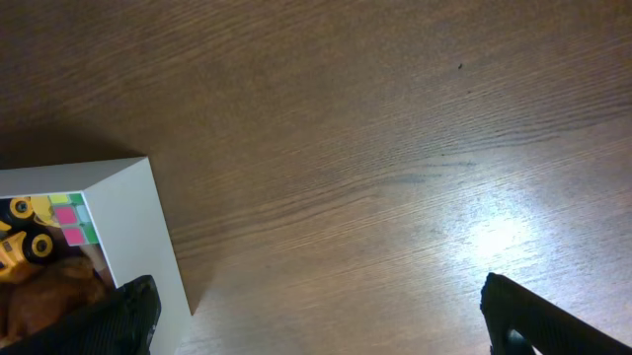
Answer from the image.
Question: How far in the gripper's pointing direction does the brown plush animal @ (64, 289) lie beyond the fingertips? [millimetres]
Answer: Looks like 152 millimetres.

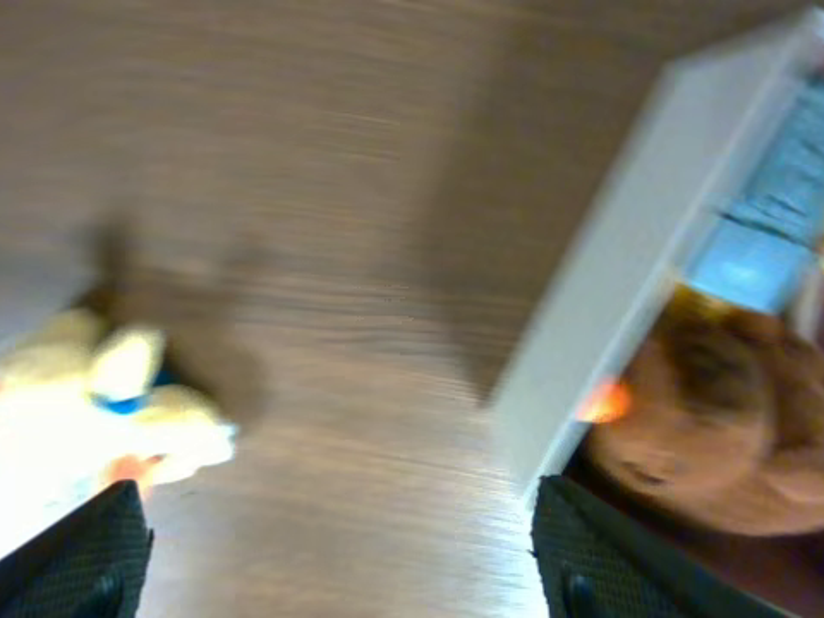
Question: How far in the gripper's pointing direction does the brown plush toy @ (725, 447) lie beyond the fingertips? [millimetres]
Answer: Looks like 99 millimetres.

